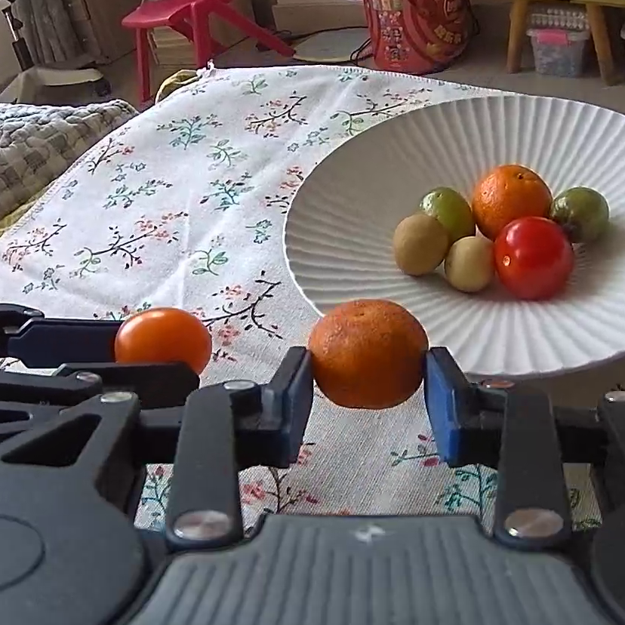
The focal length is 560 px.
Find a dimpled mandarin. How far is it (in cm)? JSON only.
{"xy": [368, 354], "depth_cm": 13.3}
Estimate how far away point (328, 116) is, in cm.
43.9
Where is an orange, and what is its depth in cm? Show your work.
Pixel: (512, 201)
Edge pixels: (472, 213), (544, 181)
Span in the image = √((544 - 472)² + (213 - 181)²) = 79 px
True span ≈ 4.0 cm
Depth = focal length · true span / span in the image = 560 · 4.0 / 79 = 28.4 cm
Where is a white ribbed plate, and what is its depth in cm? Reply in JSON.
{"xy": [523, 141], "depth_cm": 32.6}
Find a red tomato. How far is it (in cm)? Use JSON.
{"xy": [532, 258], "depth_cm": 23.9}
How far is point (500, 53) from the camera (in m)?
1.310
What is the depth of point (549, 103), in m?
0.329
